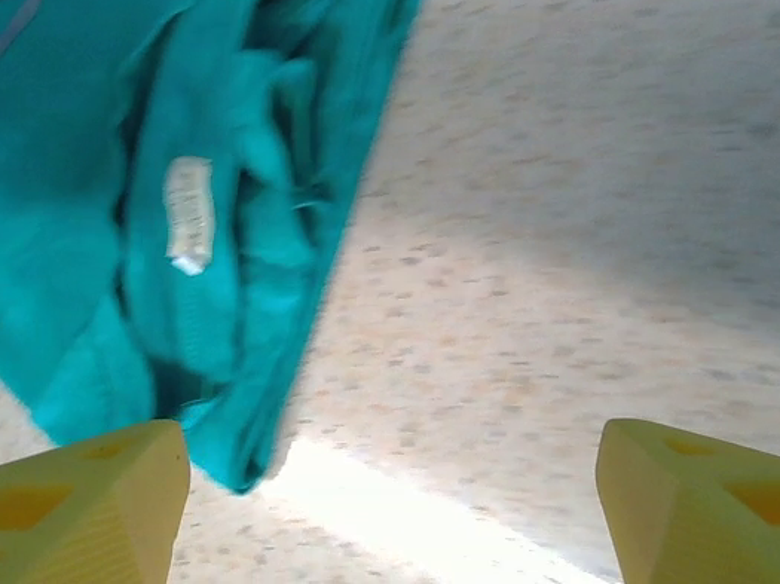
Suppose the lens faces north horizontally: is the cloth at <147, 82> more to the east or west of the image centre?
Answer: west
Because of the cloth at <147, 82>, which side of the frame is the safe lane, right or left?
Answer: right
